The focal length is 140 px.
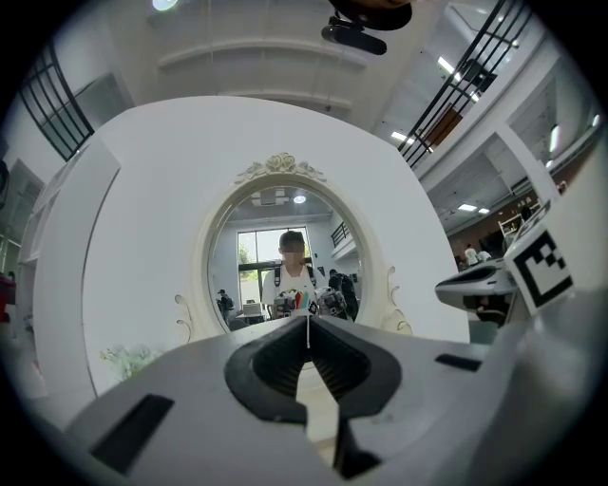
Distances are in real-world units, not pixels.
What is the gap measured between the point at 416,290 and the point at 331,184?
0.482 m

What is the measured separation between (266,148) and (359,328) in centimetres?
64.5

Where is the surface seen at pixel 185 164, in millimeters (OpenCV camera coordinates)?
(-474, -309, 414)

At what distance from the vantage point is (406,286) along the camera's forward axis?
0.410m

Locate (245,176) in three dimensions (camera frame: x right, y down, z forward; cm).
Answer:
(-19.9, -21.9, 41.5)

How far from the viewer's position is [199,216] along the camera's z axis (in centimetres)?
35.2

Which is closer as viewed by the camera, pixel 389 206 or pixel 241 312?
pixel 241 312

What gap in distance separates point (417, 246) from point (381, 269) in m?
0.266

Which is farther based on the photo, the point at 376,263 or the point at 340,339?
the point at 376,263

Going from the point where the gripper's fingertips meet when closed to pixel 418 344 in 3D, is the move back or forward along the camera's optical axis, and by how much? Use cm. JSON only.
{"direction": "back", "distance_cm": 6.1}

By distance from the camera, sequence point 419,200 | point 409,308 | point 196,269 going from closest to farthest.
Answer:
point 196,269
point 409,308
point 419,200

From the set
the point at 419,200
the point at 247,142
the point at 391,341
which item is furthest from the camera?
the point at 419,200

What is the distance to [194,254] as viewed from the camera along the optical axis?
31.2 centimetres

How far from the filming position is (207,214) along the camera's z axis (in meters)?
0.357

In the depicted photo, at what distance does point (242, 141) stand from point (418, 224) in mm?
865

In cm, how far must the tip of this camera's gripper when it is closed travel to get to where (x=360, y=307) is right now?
33.2

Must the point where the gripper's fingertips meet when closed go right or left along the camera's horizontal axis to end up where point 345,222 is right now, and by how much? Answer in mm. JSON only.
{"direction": "right", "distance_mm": 121}

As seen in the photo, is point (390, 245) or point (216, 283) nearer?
point (216, 283)

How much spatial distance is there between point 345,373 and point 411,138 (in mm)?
4346

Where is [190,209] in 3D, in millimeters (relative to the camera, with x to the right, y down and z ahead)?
(-355, -105, 357)

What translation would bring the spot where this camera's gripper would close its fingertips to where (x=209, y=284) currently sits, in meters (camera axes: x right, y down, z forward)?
(-0.255, 0.049, 0.203)

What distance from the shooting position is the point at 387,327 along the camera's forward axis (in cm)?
34.2

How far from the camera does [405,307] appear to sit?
14.96 inches

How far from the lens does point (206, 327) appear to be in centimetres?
26.2

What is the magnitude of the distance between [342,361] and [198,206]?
494 mm

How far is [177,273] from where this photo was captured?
28.9cm

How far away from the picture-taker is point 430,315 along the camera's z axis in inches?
15.70
